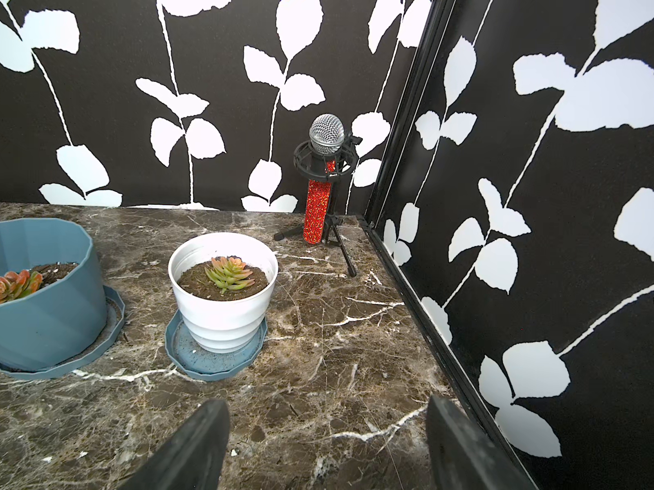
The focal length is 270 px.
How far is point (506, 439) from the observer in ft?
1.389

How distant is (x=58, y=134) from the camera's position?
20.01 inches

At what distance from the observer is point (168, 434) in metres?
0.301

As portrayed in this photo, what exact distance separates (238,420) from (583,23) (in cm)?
61.1

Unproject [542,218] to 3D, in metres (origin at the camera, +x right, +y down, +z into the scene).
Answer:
(0.299, -0.034, 0.384)

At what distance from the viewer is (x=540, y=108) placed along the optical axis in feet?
1.276

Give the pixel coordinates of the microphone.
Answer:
[324, 188]

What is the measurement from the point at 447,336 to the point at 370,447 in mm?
288

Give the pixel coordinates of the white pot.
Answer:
(224, 297)

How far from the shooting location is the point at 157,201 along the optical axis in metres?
0.631

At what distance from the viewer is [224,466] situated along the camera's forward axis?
29.0 cm

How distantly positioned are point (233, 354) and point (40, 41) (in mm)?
547

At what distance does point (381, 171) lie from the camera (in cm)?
73.8

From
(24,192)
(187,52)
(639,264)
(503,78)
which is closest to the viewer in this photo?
(639,264)

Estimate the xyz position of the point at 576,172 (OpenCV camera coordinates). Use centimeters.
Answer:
(31.1, -8.5, 34.8)

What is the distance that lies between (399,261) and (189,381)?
51.9cm

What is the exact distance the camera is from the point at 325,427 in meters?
0.339

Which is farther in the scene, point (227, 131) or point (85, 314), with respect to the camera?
point (227, 131)

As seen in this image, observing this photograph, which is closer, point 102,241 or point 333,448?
point 333,448
